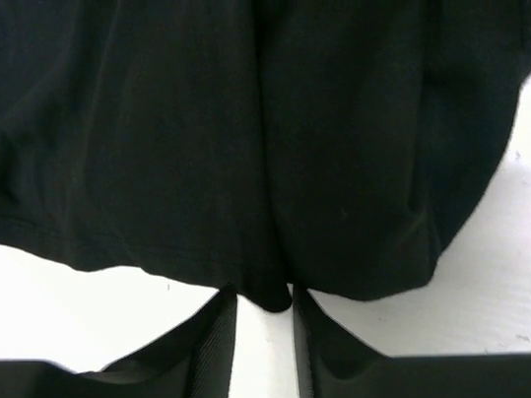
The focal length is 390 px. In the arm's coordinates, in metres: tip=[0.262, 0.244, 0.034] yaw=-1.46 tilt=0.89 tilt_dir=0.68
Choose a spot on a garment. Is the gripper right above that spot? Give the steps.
Garment: pixel (260, 145)
Going straight down, the gripper lands at: (269, 287)
Offset right in the picture: about 0.003 m
Offset up in the picture: about 0.053 m
Picture right, in the arm's axes = (cos(yaw), sin(yaw)) = (cos(-1.46), sin(-1.46)) = (0.111, -0.994)
Picture up, in the arm's axes = (-sin(yaw), cos(yaw)) = (0.994, 0.111)
Move = offset right * picture right + offset up * picture up = 0.003 * (0.111, -0.994) + 0.053 * (0.994, 0.111) = (0.053, 0.003) m
Target = tip + move = (0.262, 0.244) + (0.053, 0.003) = (0.315, 0.247) m
Distance to move = sqrt(0.053^2 + 0.003^2) = 0.053 m
Lined up (within 0.02 m)? 0.053 >= 0.02, so no
